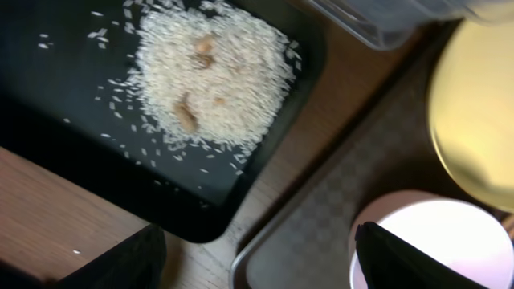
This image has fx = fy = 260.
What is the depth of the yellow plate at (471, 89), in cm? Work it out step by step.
Real span ~ 13.3 cm
Edges: (471, 22), (471, 194)
Span in the image = 194 - 22 = 172 px
Depth = focal length * real span / span in the image = 260 * 13.3 / 172 = 20.1 cm
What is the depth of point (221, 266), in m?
0.264
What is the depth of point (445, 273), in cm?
5.8
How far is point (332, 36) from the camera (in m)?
0.206
